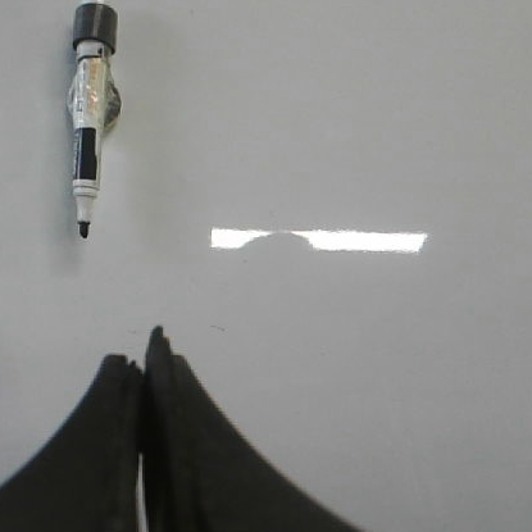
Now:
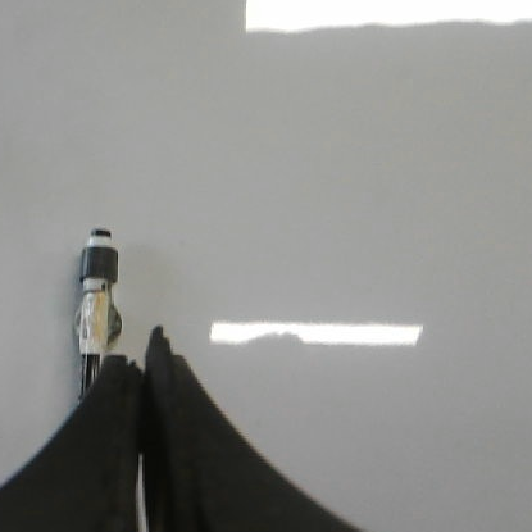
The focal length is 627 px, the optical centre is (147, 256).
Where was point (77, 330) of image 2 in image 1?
[70, 105]
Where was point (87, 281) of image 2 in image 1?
[82, 45]
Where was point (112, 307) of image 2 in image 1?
[109, 80]
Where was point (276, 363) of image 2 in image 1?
[295, 147]
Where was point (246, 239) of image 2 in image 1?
[267, 5]
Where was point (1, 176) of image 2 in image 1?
out of view
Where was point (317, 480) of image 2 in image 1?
[335, 272]
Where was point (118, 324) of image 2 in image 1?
[117, 103]
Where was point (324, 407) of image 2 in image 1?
[348, 194]
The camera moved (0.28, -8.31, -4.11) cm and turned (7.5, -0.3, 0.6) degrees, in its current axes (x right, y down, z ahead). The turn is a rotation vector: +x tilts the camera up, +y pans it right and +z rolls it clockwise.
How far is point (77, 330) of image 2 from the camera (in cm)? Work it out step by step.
Same point in image 1: (70, 105)
Lens distortion: small
Without the rotation = (70, 105) rotated by (-7.5, 0.3, -0.6) degrees = (74, 190)
Parallax in y = 190 - 330 = -140 px
Pixels from centre = 190 - 256 = -66 px
Depth = (focal length × move down - pixels from centre × move ahead) / parallax = (627 × (-8.31) - (-66) × (-4.11)) / (-140) = (-5210.37 - 271.26) / (-140) = -5481.63 / (-140) = 39.2 cm
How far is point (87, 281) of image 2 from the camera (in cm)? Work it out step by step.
Same point in image 1: (82, 45)
Lens distortion: small
Without the rotation = (82, 45) rotated by (-7.5, 0.3, -0.6) degrees = (86, 134)
Parallax in y = 134 - 281 = -147 px
Pixels from centre = 134 - 256 = -122 px
Depth = (focal length × move down - pixels from centre × move ahead) / parallax = (627 × (-8.31) - (-122) × (-4.11)) / (-147) = (-5210.37 - 501.42) / (-147) = -5711.79 / (-147) = 38.9 cm
